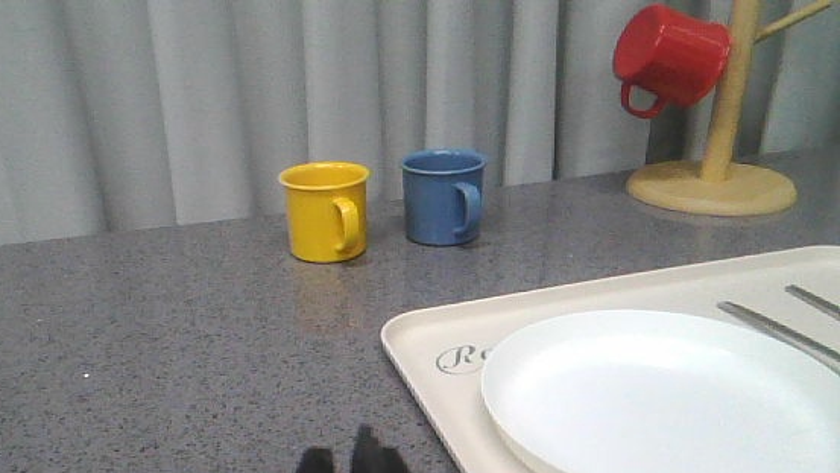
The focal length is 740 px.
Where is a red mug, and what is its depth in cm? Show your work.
Location: (673, 53)
Edge pixels: (615, 49), (716, 82)
Size in pixels = √((716 − 615)² + (82 − 49)²) = 106 px
Actual size ≈ 9.4 cm
Depth = focal length × actual size / size in pixels = 740 × 9.4 / 106 = 65.6 cm
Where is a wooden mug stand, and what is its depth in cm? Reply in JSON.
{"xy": [716, 186], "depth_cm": 72.8}
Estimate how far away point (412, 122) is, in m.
0.770
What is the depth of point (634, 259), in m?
0.612
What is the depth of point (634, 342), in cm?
46.6
